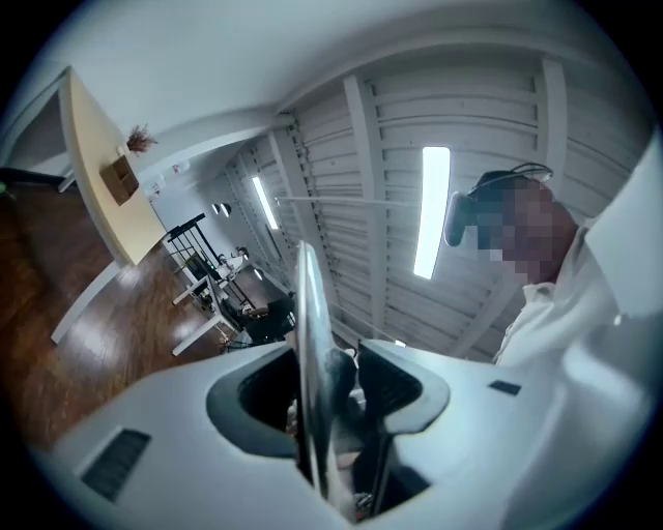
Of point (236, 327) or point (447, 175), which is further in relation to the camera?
point (236, 327)

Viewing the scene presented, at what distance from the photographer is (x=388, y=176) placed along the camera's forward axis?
1.49m

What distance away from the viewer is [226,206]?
4.22m

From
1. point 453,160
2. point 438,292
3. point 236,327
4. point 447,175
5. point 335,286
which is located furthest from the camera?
point 335,286

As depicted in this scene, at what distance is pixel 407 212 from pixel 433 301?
1400 mm

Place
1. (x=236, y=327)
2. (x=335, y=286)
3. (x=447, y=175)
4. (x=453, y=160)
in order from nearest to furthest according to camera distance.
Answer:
(x=447, y=175), (x=453, y=160), (x=236, y=327), (x=335, y=286)

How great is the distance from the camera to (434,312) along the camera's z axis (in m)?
2.14

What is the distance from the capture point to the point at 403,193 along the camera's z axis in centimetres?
150.1

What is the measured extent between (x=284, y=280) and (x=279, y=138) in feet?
13.71

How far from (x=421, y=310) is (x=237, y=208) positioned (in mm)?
6170

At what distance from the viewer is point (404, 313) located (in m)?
2.67

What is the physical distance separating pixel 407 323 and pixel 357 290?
4.068ft

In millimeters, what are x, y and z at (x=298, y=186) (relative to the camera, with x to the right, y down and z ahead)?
(-519, -1290, 2373)

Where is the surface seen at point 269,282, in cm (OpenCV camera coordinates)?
(-215.0, 59.3, 530.6)

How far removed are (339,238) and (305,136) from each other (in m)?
1.73

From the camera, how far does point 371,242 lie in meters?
1.92

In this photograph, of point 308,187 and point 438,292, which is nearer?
point 438,292

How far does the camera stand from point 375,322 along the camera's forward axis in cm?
305.9

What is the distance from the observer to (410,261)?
1962mm

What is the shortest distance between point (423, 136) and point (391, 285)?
6.896ft

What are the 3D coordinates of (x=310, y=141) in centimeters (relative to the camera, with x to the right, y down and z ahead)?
(-28.4, -174.1, 183.9)

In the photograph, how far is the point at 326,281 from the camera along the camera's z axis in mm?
3691

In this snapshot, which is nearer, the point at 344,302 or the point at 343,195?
the point at 343,195
